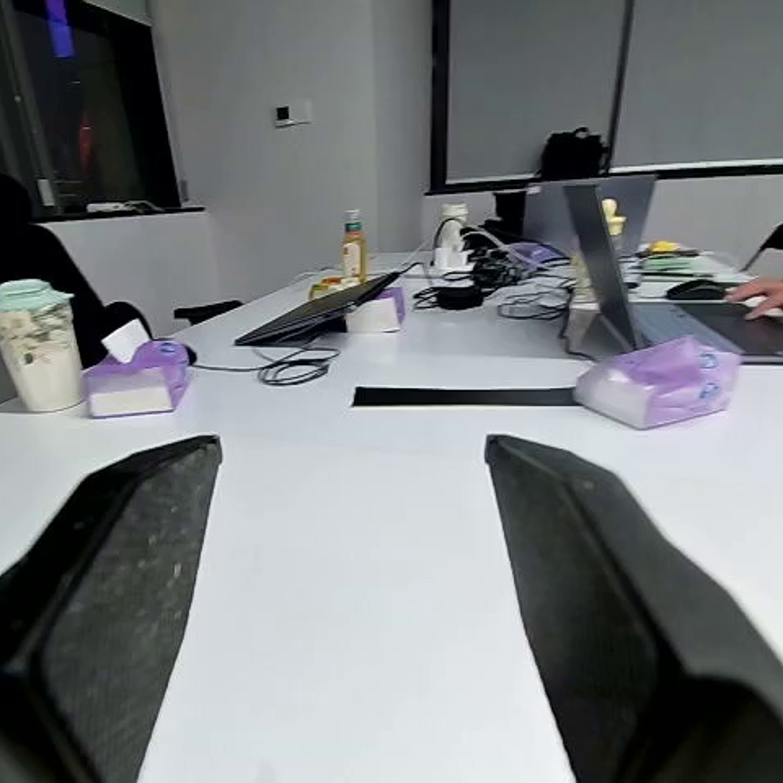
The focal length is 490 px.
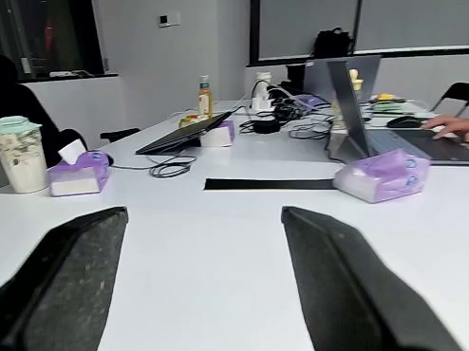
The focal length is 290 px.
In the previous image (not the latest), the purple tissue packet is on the right.
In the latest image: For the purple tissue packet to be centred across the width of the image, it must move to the left.
